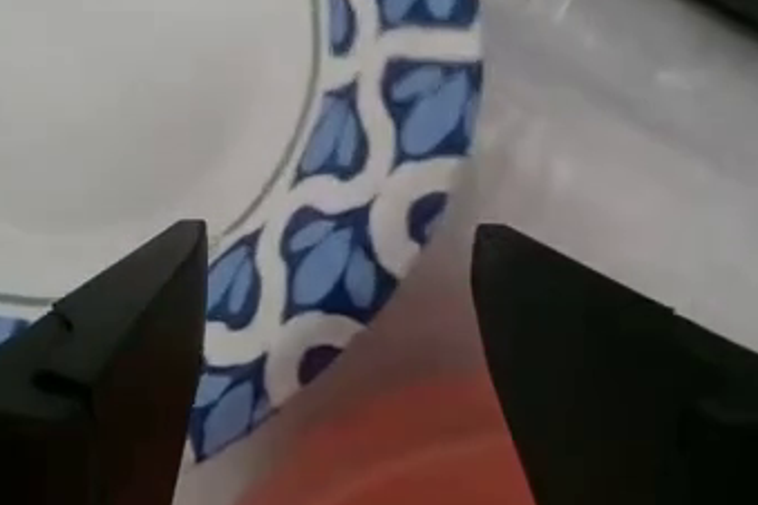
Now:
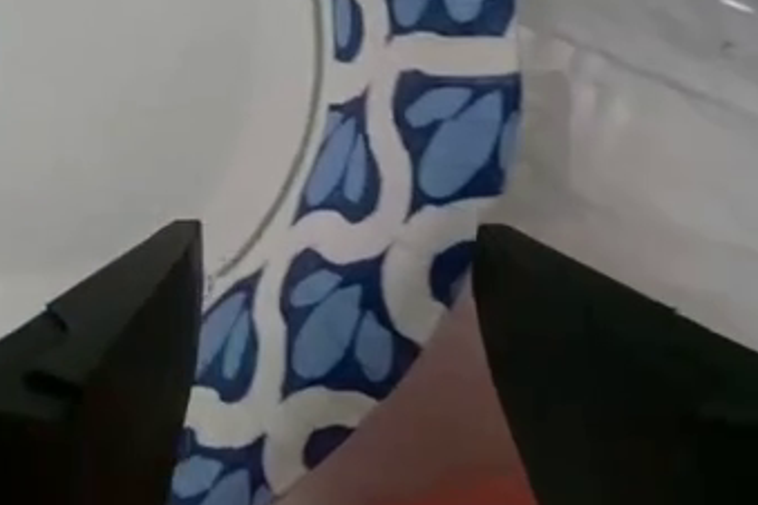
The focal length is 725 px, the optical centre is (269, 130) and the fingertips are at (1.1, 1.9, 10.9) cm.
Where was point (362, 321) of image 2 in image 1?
[352, 256]
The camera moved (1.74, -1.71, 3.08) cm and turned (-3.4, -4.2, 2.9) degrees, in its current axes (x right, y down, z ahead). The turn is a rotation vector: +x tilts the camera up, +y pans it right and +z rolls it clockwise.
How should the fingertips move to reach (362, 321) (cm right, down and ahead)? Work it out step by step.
In image 1: (352, 256)
Lens distortion: small
With the camera's turn undone = (352, 256) rotated by (3.4, 4.2, -2.9) degrees = (411, 208)
Disparity in y = 208 - 321 = -113 px
Pixels from centre = 208 - 130 = 78 px
Depth = (focal length * move down - pixels from centre * move ahead) / disparity = (725 * (-1.71) - 78 * 3.08) / (-113) = (-1239.75 - 240.24) / (-113) = -1479.99 / (-113) = 13.1 cm
Right of the camera = (x - centre x) * depth / focal length = (362 - 269) * 13.1 / 725 = 1.7 cm
Down from the camera = (y - centre y) * depth / focal length = (321 - 130) * 13.1 / 725 = 3.5 cm
Offset = (right, down, depth) - fingertips = (1.7, 3.5, 13.1) - (1.1, 1.9, 10.9) = (0.6, 1.6, 2.2) cm
Between the fingers? no
